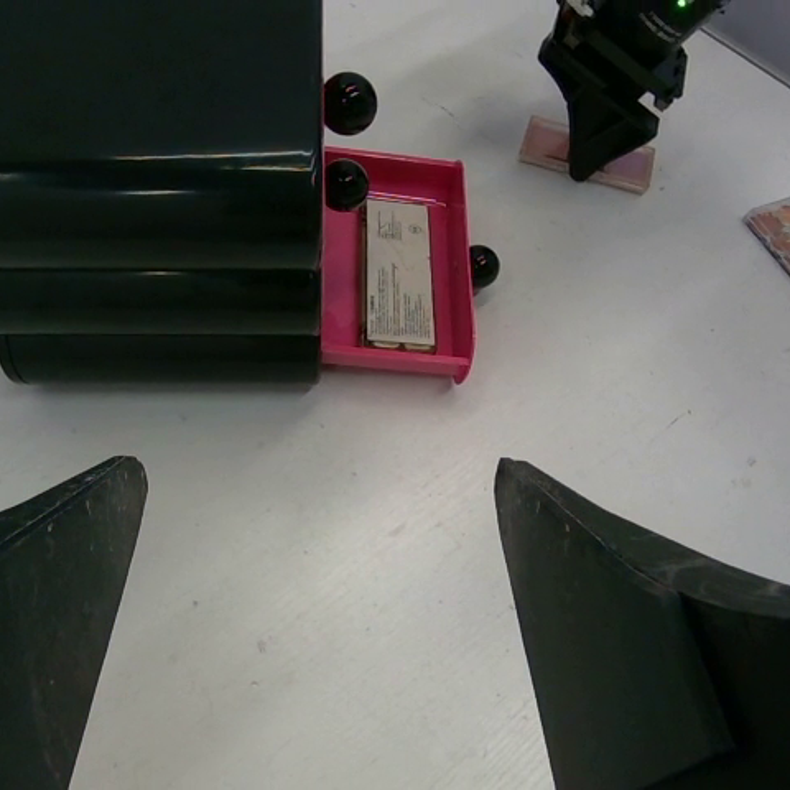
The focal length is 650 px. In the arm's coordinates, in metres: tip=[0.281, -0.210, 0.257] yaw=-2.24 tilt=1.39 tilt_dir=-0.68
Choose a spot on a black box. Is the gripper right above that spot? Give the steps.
Black box: pixel (106, 147)
Spot straight below the gripper: (312, 641)
Gap right in the image ≈ -0.093 m
Gap up in the image ≈ 0.169 m
Image right, in the arm's axes = (cos(yaw), sin(yaw)) = (cos(-2.24), sin(-2.24)) = (-0.620, -0.784)
Image up, in the arm's axes = (-sin(yaw), cos(yaw)) = (0.784, -0.620)
Move = gap right × image right + gap up × image up = -0.093 × (-0.620, -0.784) + 0.169 × (0.784, -0.620) = (0.190, -0.032) m
Target = tip + move = (0.281, -0.210) + (0.190, -0.032) = (0.471, -0.242) m
Distance to move = √(0.190² + (-0.032)²) = 0.193 m
Lined up (within 0.02 m)? 0.193 ≥ 0.02, so no
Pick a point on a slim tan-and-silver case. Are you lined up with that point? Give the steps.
Slim tan-and-silver case: pixel (400, 272)
Spot straight below the gripper: (312, 641)
Gap right in the image ≈ 0.055 m
Gap up in the image ≈ 0.237 m
Image right, in the arm's axes = (cos(yaw), sin(yaw)) = (cos(-2.24), sin(-2.24)) = (-0.620, -0.784)
Image up, in the arm's axes = (-sin(yaw), cos(yaw)) = (0.784, -0.620)
Move = gap right × image right + gap up × image up = 0.055 × (-0.620, -0.784) + 0.237 × (0.784, -0.620) = (0.152, -0.190) m
Target = tip + move = (0.281, -0.210) + (0.152, -0.190) = (0.433, -0.400) m
Distance to move = √(0.152² + (-0.190)²) = 0.243 m
Lined up (within 0.02 m)? 0.243 ≥ 0.02, so no
